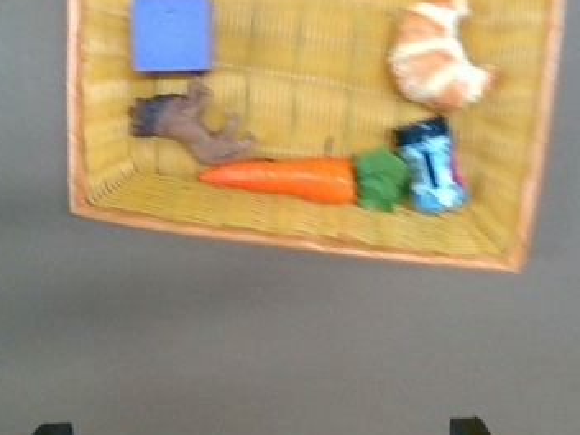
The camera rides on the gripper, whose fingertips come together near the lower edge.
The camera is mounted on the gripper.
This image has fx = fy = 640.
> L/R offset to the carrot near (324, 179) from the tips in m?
right 0.029
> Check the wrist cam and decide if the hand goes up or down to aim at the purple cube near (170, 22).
up
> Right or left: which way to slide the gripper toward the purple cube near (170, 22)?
left
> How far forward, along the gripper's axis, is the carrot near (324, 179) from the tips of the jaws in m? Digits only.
0.405
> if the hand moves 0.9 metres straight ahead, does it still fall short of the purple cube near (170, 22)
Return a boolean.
False
